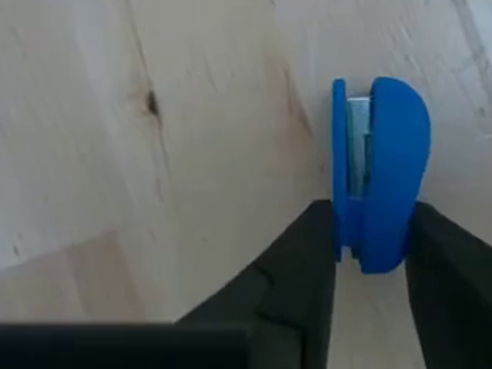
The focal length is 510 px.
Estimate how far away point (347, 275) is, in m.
0.116
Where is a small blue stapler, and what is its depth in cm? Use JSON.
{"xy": [375, 171], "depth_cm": 9.9}
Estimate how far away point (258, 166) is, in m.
0.118
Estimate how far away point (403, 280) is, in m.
0.116
